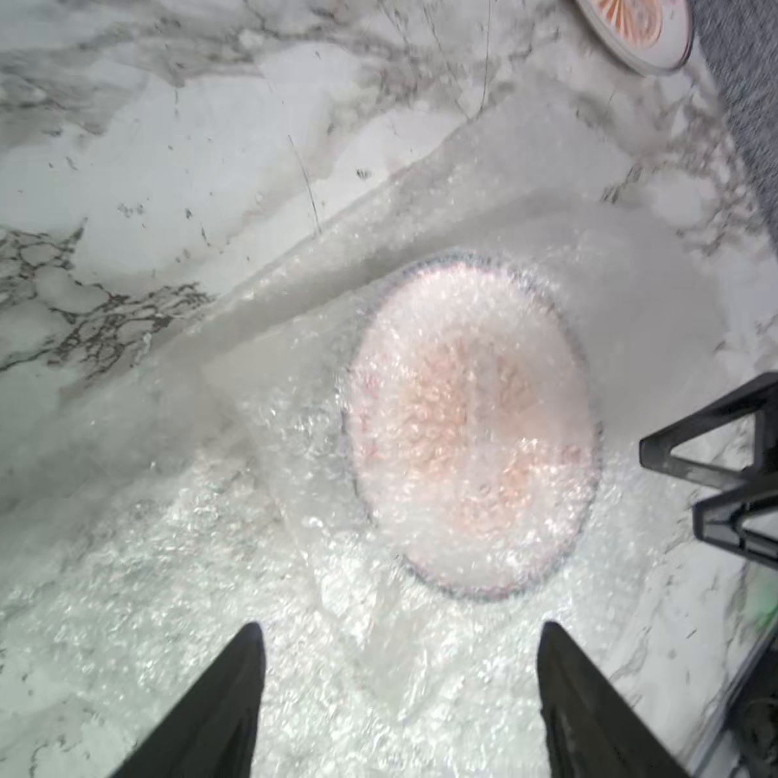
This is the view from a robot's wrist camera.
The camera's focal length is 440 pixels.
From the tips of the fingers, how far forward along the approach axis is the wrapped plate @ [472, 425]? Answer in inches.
6.3 inches
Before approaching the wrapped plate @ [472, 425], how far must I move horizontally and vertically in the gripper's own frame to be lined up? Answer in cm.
right: 4.9 centimetres; down: 4.4 centimetres
